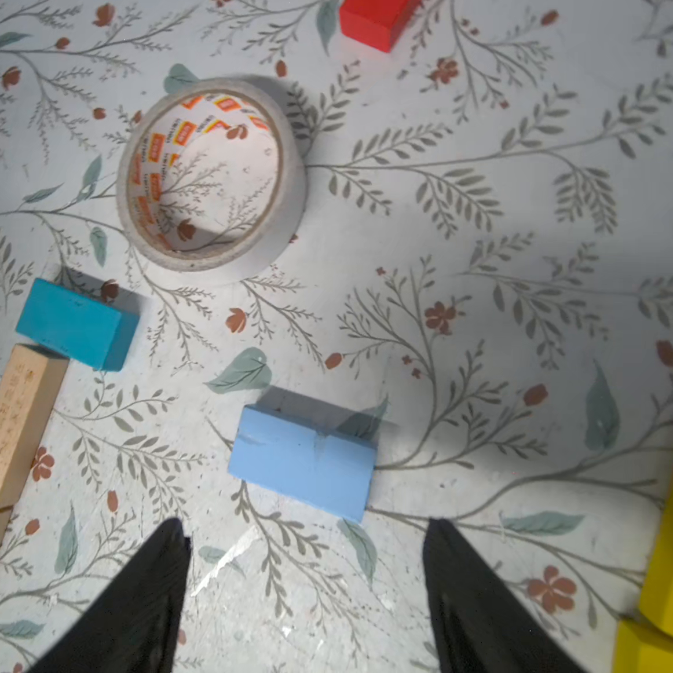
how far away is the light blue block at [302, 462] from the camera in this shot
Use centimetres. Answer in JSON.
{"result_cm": 16.4}

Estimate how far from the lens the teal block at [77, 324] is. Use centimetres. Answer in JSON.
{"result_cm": 20.1}

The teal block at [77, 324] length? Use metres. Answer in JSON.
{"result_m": 0.062}

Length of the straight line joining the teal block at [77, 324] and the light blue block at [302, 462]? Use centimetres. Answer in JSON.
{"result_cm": 13.3}

